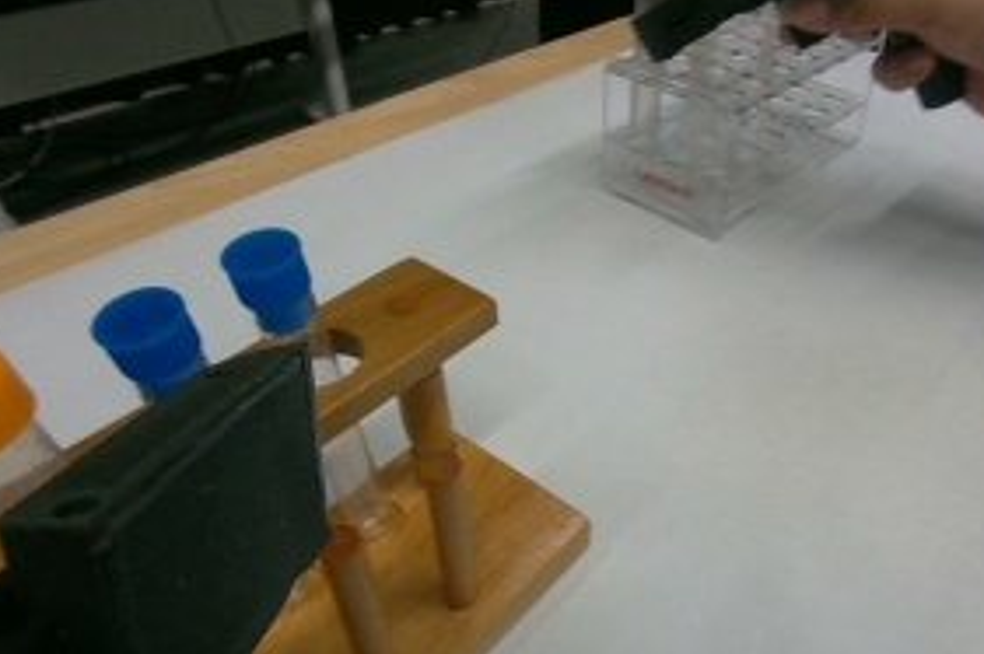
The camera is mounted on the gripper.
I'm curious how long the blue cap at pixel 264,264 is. Approx. 1 inch.
